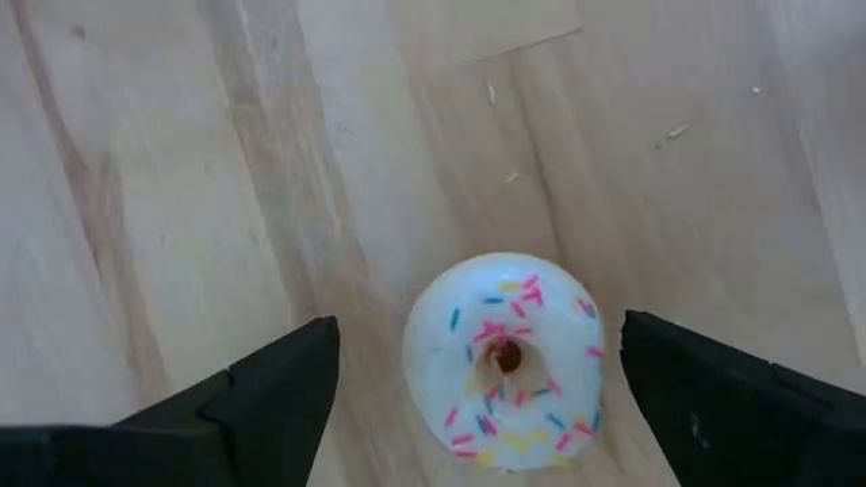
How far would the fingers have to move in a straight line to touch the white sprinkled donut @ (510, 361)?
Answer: 1.2 cm.
